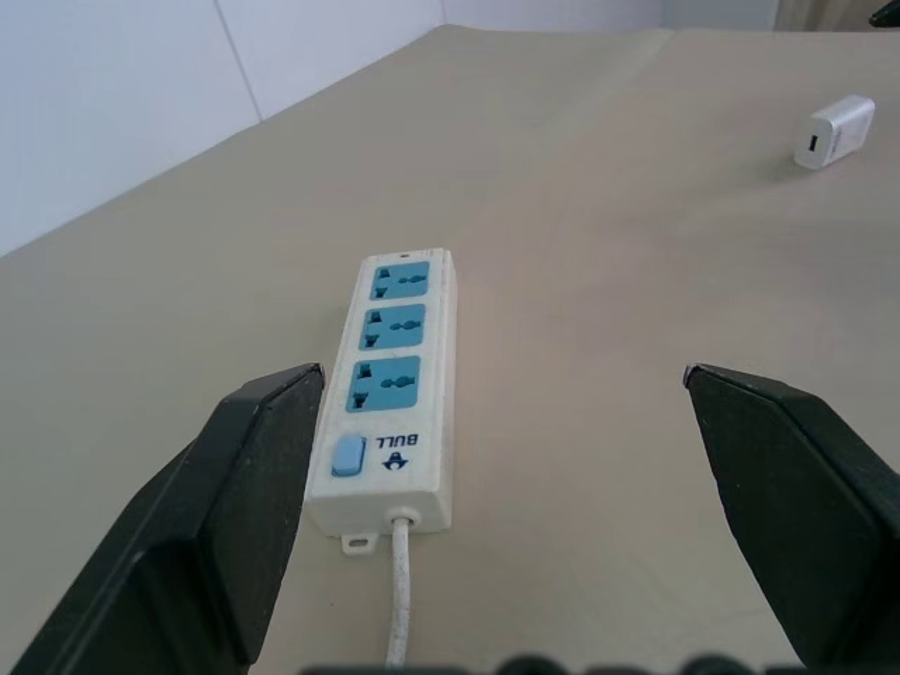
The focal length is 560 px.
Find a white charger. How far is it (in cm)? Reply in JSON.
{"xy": [833, 132], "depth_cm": 36.6}
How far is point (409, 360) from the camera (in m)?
0.25
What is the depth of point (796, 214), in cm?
34.7
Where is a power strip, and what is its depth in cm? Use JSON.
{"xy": [383, 449], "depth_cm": 21.3}
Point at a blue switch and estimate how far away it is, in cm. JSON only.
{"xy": [348, 456], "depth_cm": 21.0}
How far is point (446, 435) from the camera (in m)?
0.23
